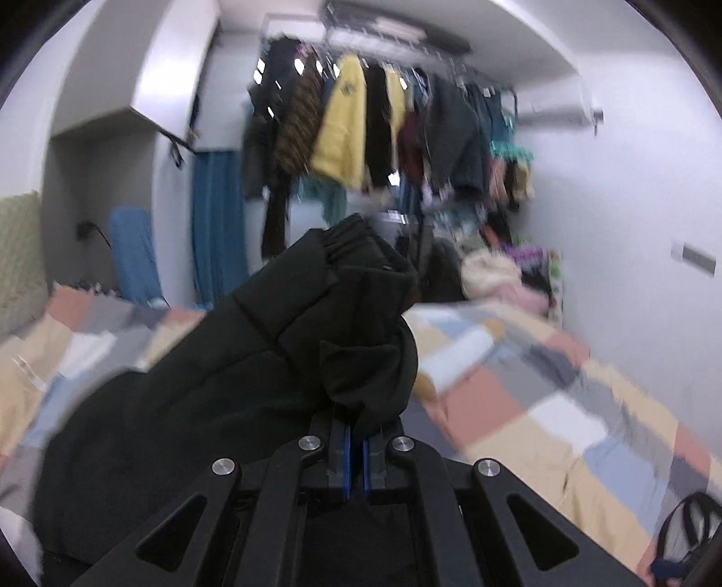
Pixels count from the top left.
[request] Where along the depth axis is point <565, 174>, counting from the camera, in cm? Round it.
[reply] about 136 centimeters
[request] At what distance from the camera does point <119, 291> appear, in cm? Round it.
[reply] about 73 centimeters
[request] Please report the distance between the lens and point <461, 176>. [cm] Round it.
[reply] about 133 centimeters
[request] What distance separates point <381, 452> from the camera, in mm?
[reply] about 83 millimeters
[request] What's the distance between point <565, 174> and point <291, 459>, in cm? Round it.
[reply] about 224 centimeters
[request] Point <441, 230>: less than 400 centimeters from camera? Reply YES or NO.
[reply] YES
